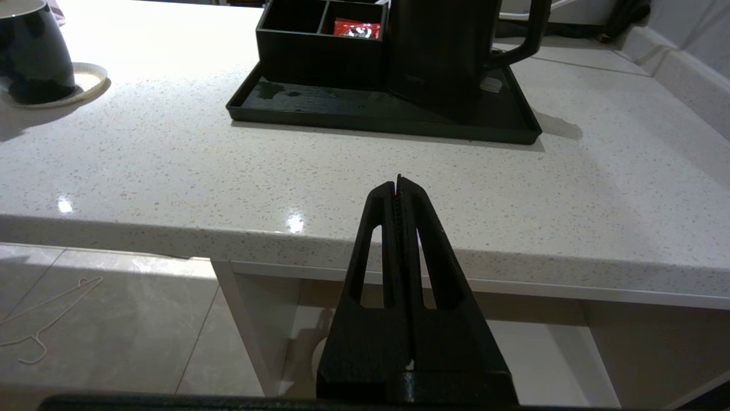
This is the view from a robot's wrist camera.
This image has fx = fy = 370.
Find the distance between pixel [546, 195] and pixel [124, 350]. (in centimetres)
Around 130.5 centimetres, point to point.
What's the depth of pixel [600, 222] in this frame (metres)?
Approximately 0.311 metres.
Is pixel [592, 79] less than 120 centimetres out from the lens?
yes
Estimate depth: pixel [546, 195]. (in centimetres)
33.2 centimetres, roughly.
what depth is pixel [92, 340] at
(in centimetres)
Maybe 116.9 centimetres.
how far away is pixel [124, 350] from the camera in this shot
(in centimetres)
114.3 centimetres or so.
